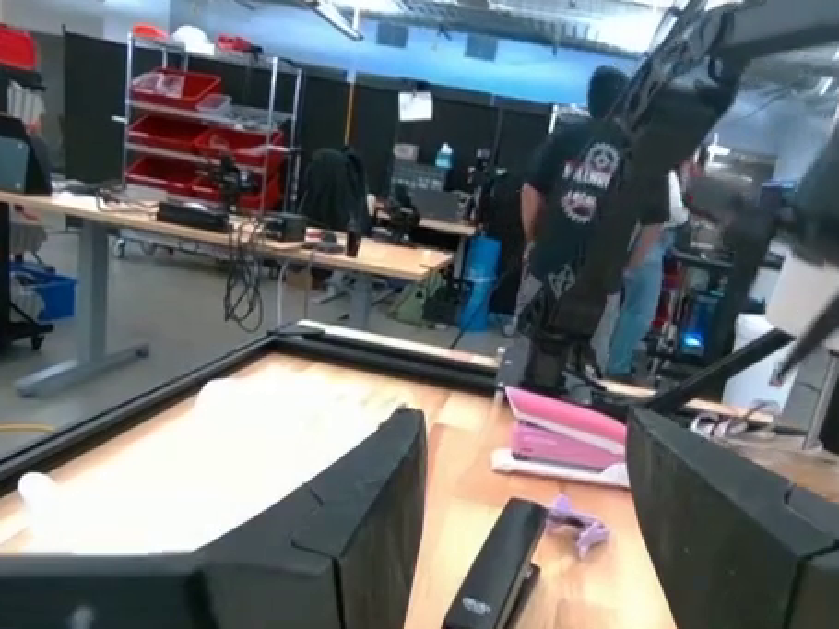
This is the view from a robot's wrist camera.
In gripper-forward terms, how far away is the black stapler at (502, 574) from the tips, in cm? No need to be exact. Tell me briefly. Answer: The black stapler at (502, 574): 19 cm.
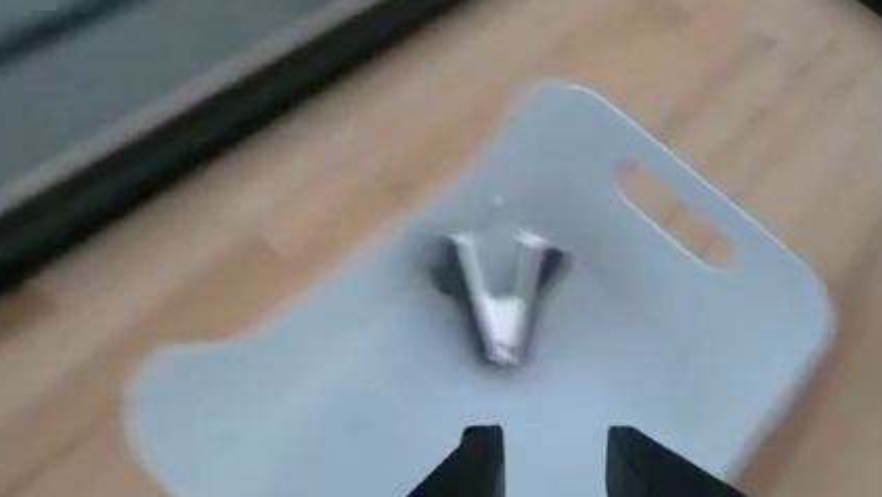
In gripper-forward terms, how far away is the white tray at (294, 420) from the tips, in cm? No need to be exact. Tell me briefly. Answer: The white tray: 13 cm.
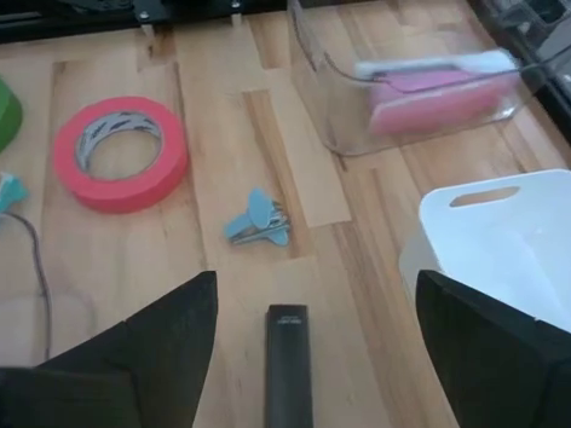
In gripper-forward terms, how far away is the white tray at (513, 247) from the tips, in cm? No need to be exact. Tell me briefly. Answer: The white tray: 22 cm.
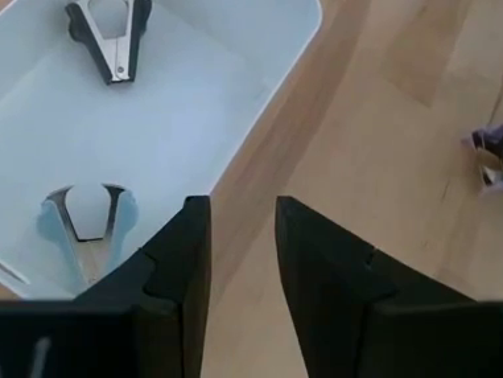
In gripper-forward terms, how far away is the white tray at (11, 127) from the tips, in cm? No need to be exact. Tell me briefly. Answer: The white tray: 14 cm.
